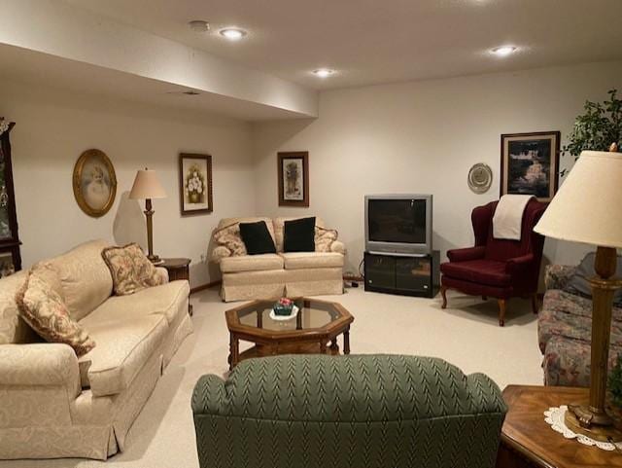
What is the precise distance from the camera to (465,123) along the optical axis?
18.0 feet

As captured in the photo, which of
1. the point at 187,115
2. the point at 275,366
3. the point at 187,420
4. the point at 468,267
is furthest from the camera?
the point at 187,115

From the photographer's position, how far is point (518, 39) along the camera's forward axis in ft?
13.0

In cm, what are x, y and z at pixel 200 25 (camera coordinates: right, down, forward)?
(-78, -148, 340)

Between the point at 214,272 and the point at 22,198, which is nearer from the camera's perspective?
the point at 22,198

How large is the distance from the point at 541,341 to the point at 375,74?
342 cm

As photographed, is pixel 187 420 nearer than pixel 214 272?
Yes

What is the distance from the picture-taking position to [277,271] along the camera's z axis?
17.7 ft

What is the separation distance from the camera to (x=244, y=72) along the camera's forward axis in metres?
4.74

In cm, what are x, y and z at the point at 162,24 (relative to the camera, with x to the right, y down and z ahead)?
(-106, -149, 341)

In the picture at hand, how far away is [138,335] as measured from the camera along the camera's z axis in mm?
2807

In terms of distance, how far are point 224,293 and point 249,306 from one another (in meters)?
1.79

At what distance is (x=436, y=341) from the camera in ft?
13.2

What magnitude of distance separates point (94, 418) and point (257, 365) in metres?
1.65

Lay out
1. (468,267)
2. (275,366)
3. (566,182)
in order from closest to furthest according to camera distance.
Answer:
(275,366), (566,182), (468,267)

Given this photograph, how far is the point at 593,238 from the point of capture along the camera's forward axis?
1317 millimetres

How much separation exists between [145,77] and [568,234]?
323 cm

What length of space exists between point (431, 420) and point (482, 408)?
121 mm

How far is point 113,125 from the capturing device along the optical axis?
4.61m

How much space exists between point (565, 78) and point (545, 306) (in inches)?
112

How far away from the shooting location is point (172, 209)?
545cm

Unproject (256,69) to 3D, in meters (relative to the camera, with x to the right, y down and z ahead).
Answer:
(-0.56, -1.68, 4.90)

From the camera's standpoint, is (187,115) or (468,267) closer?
(468,267)
